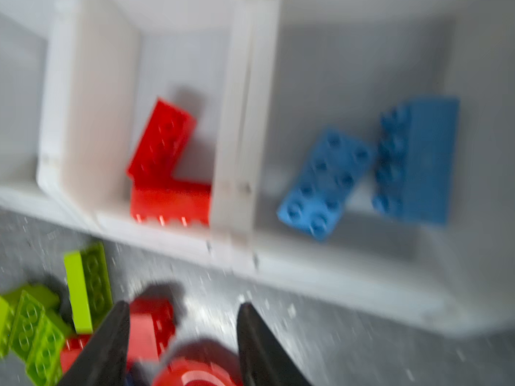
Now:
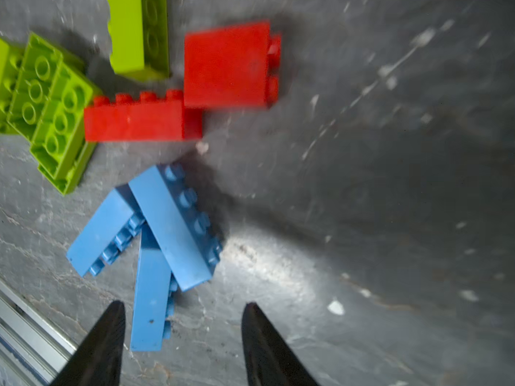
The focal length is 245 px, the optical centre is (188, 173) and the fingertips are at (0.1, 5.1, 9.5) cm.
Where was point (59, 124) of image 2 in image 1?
[45, 352]
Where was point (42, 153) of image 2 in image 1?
[34, 373]
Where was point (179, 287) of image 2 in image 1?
out of view
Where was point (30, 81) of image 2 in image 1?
[24, 320]
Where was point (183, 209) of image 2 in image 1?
out of view
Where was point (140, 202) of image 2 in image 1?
out of view
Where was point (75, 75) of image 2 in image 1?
[53, 323]
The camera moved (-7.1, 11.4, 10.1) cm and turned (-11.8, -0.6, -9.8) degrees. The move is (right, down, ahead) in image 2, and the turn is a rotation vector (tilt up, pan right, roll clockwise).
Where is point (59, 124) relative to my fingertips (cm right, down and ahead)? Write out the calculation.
Same point in image 1: (45, 352)
Lens distortion: small, but non-square pixels can throw off triangulation
Depth ~ 16.3 cm
Right of the camera ~ -8.6 cm
Down from the camera ~ -3.0 cm
Offset = (right, down, depth) - fingertips = (-8.6, -3.0, 16.3) - (0.1, 5.1, 9.5) = (-8.7, -8.1, 6.8) cm
Between the fingers? no
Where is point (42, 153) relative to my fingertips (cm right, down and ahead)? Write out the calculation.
Same point in image 1: (34, 373)
Lens distortion: small, but non-square pixels can throw off triangulation
Depth ~ 17.2 cm
Right of the camera = (x - centre x) * depth / focal length = (42 - 188) * 17.2 / 245 = -10.2 cm
Down from the camera = (y - centre y) * depth / focal length = (153 - 173) * 17.2 / 245 = -1.4 cm
Offset = (right, down, depth) - fingertips = (-10.2, -1.4, 17.2) - (0.1, 5.1, 9.5) = (-10.3, -6.5, 7.7) cm
Between the fingers? no
